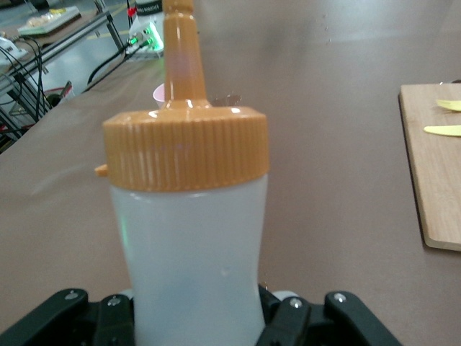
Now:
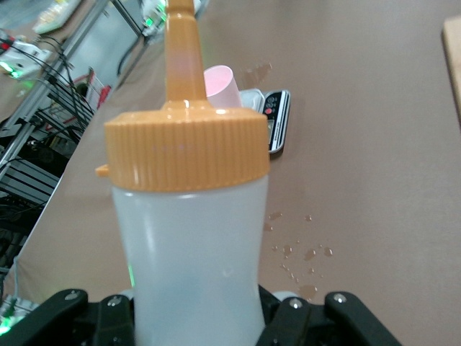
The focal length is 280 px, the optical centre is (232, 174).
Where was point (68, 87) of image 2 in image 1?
[36, 89]
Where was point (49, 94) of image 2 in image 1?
[10, 91]
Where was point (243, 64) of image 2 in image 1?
[214, 92]
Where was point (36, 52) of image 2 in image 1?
[10, 49]
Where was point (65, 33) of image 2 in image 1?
[50, 40]
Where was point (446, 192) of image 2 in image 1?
[395, 237]
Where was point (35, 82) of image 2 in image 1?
[0, 76]
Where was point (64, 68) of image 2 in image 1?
[36, 70]
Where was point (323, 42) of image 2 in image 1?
[294, 85]
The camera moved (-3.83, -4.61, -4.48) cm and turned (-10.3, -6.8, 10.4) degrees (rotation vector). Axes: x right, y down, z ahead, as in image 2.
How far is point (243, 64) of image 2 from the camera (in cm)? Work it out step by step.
Same point in image 1: (214, 92)
Lens distortion: small
Corrected for the turn = (214, 92) rotated by (10.3, 6.8, -10.4) degrees = (227, 36)
Parallax in y = 36 - 64 = -28 px
Pixels from centre = 36 - 174 = -138 px
Depth = (focal length * move down - pixels from centre * move ahead) / parallax = (280 * (-4.61) - (-138) * (-4.48)) / (-28) = (-1290.8 - 618.24) / (-28) = -1909.04 / (-28) = 68.2 cm
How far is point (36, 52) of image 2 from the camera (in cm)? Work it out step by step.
Same point in image 1: (10, 49)
Lens distortion: small
Corrected for the turn = (10, 49) rotated by (10.3, 6.8, -10.4) degrees = (21, 39)
Parallax in x = 21 - 36 = -15 px
Pixels from centre = 21 - 232 = -211 px
Depth = (focal length * move right - pixels from centre * move ahead) / parallax = (280 * (-3.83) - (-211) * (-4.48)) / (-15) = (-1072.4 - 945.28) / (-15) = -2017.68 / (-15) = 134.5 cm
